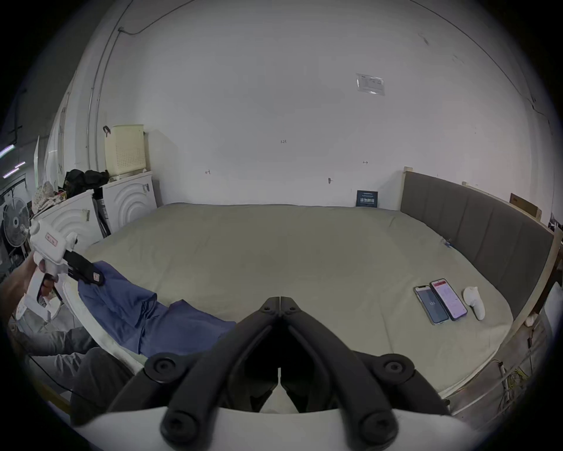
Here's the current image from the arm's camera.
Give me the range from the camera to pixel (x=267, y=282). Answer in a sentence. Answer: From the lens, pixel (x=267, y=282) is about 46.1 cm away.
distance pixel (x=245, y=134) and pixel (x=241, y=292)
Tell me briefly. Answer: Straight-line distance, pixel (x=245, y=134) to pixel (x=241, y=292): 111.6 cm.
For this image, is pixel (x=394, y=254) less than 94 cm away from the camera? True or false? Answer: true
